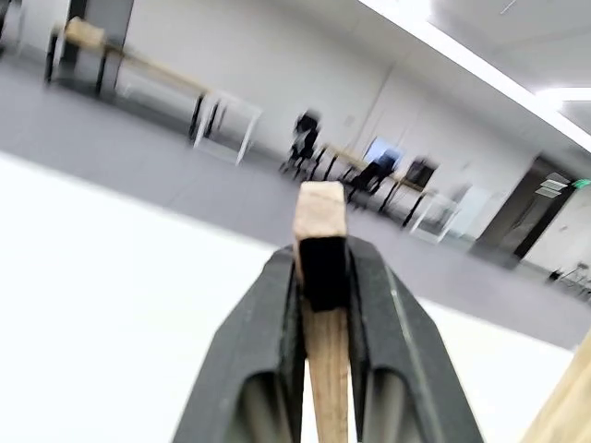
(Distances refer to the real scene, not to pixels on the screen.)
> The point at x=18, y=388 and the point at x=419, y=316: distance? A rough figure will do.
They're about 313mm apart.
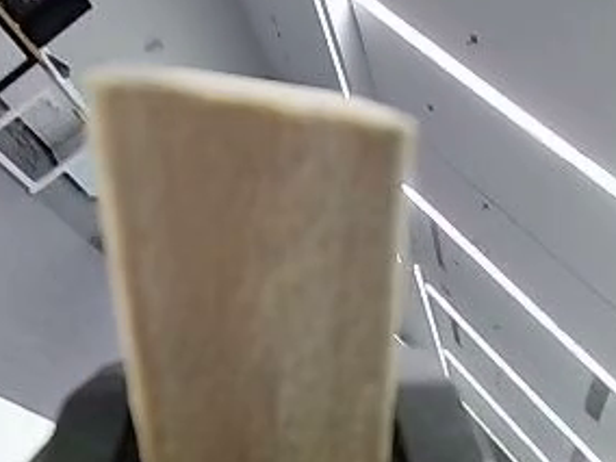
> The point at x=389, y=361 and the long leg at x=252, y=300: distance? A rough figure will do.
They're about 14mm apart.
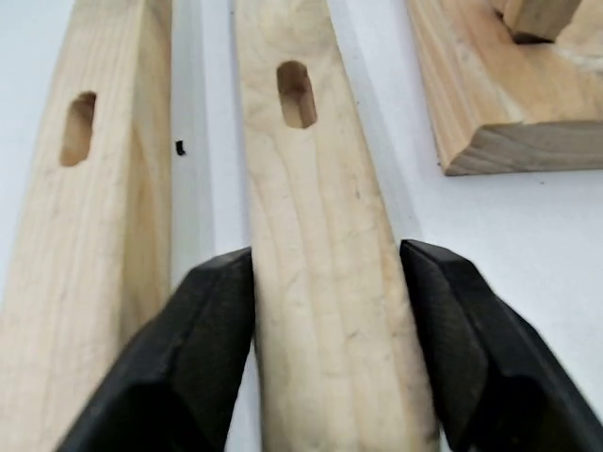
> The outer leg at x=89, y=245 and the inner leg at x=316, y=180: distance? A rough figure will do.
They're about 70mm apart.
